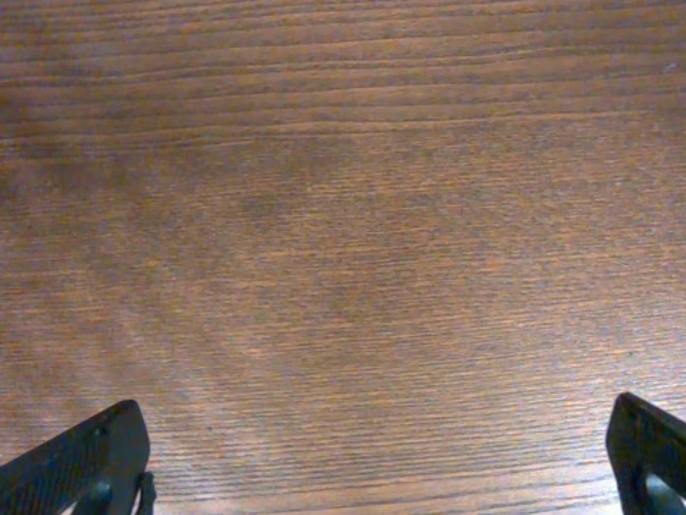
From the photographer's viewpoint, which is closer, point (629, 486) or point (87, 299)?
point (629, 486)

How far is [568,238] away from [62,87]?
8.25 inches

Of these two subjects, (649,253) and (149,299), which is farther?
(149,299)

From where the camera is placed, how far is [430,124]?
17.9 cm

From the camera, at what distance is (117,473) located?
89 millimetres

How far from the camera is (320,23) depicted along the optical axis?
7.18 inches

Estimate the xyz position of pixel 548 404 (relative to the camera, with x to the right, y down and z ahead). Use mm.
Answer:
(81, 58, 178)

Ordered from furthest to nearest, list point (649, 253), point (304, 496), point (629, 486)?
1. point (304, 496)
2. point (649, 253)
3. point (629, 486)

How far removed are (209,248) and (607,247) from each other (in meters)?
0.16

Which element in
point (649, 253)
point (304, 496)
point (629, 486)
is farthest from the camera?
point (304, 496)

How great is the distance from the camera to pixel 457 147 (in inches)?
7.00

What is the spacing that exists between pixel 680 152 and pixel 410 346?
0.421ft

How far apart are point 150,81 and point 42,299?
0.326 ft

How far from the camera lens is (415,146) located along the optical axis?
0.590ft

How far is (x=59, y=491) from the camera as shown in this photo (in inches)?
2.92

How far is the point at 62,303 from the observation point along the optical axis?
200 millimetres

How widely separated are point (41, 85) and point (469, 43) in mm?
171

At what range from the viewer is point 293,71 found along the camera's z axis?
7.26 inches

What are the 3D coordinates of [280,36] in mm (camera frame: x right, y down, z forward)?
(-24, -86, 184)

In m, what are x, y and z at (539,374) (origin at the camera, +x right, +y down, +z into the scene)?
(0.078, 0.046, 0.178)

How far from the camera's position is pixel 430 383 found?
0.602ft

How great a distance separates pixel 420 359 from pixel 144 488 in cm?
12.4
